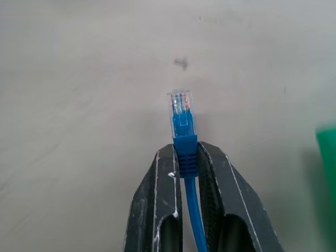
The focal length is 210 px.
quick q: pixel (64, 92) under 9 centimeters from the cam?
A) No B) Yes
A

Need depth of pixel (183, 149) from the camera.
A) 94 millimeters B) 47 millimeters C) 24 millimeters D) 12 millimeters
A

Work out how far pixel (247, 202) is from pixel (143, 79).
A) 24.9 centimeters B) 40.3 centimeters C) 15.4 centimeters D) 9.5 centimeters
D

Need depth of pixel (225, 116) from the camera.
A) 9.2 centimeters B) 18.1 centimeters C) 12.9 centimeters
C

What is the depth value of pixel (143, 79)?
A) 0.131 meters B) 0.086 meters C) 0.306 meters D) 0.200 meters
A

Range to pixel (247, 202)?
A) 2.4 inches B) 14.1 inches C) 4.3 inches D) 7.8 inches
A

